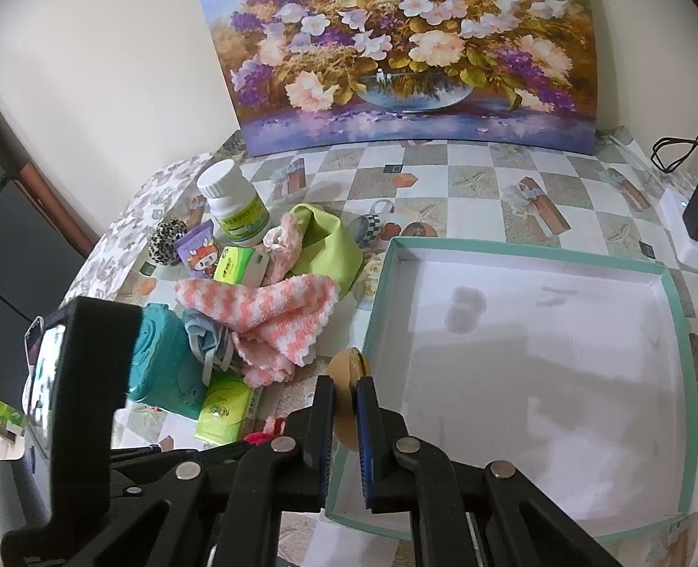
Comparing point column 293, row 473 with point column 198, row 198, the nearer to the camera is point column 293, row 473.
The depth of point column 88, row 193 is 0.898 meters.
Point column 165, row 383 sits 0.202 meters from the camera.
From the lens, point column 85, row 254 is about 1.164 meters away.
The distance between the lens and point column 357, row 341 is 0.262 meters.
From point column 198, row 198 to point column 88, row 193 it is 0.947 meters.
